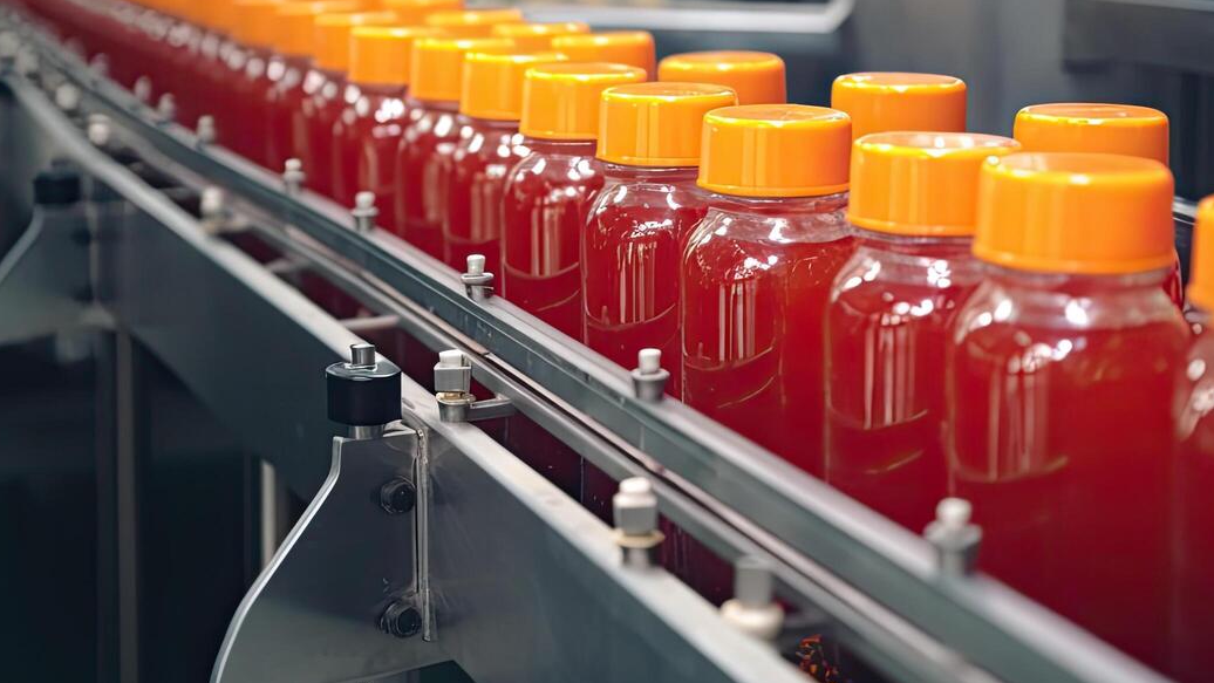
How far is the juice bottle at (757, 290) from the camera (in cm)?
66.3
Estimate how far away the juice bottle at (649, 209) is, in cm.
74.7
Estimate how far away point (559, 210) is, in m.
0.822
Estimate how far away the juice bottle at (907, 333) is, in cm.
59.0
